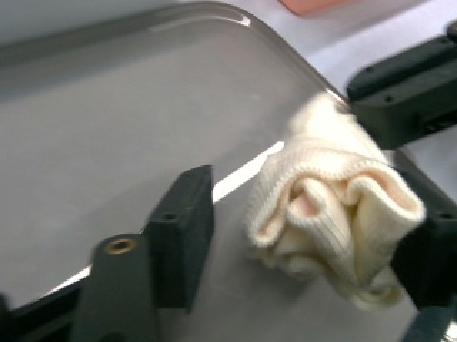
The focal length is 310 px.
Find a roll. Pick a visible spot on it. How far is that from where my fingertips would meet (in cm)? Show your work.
Where the fingertips would meet: pixel (285, 191), depth ≈ 11.4 cm
Roll: pixel (327, 207), depth ≈ 7.2 cm
Forward = object depth - fingertip depth = 7.2 - 11.4 = -4.2 cm
Right of the fingertips ≈ 0.6 cm
Down from the fingertips ≈ 0.1 cm
Distance = √(forward² + right² + down²) = √((-4.2)² + 0.6² + 0.1²) = 4.2 cm
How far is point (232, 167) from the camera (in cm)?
12.7
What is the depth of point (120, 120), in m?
0.123
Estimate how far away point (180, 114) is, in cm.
13.3
